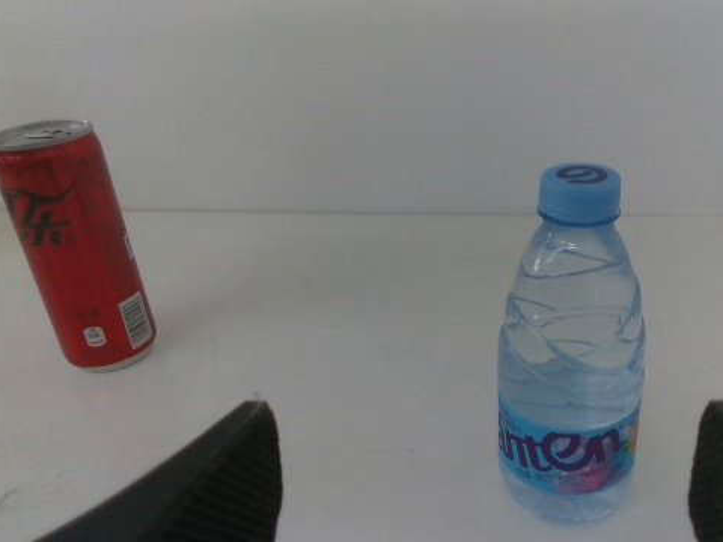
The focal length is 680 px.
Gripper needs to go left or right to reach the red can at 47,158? left
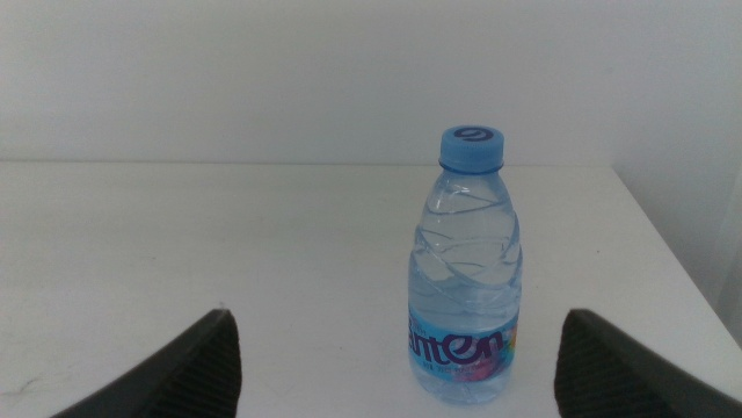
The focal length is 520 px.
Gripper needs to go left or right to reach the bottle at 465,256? right
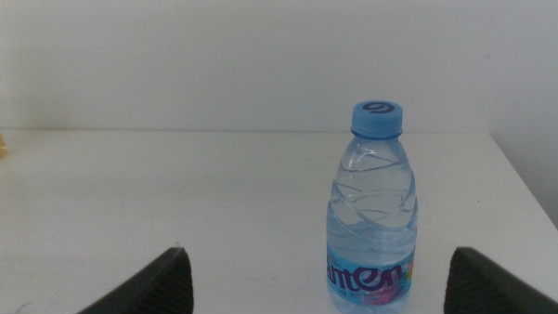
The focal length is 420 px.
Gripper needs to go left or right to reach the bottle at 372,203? right
